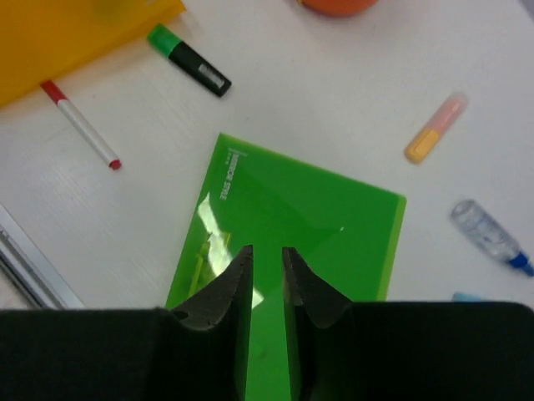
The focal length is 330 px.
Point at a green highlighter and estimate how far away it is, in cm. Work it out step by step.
Position in the image: (165, 42)
Edges: (152, 31), (226, 91)
Apparent size = sqrt((226 - 152)^2 + (91 - 31)^2) = 95 px
Physical size ≈ 10.4 cm
Distance from the camera = focal length * physical size / apparent size = 330 * 10.4 / 95 = 36.1 cm
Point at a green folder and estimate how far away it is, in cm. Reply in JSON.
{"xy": [265, 200], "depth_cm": 38.0}
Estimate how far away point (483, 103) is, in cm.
44.1
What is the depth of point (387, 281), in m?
0.399
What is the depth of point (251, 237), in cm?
37.3
